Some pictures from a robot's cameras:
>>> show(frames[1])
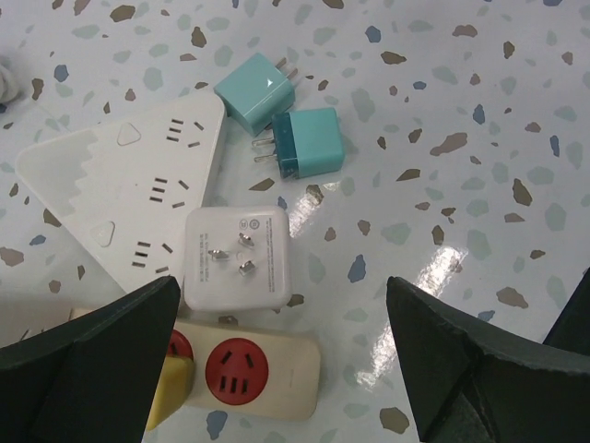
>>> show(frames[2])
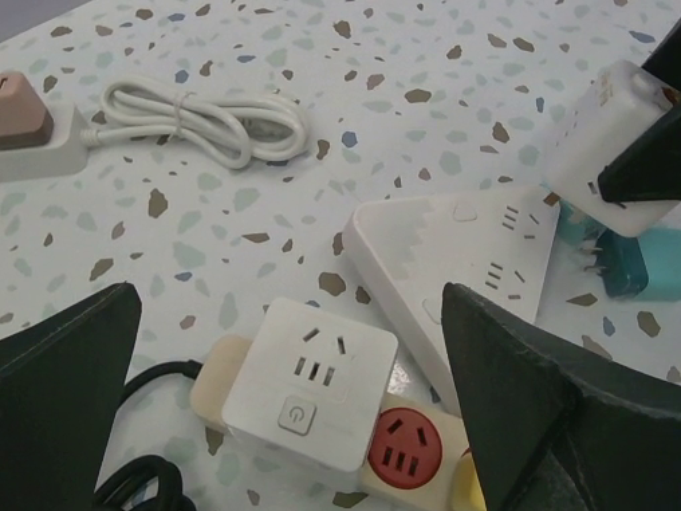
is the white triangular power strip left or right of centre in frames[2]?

right

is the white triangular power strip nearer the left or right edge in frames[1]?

left

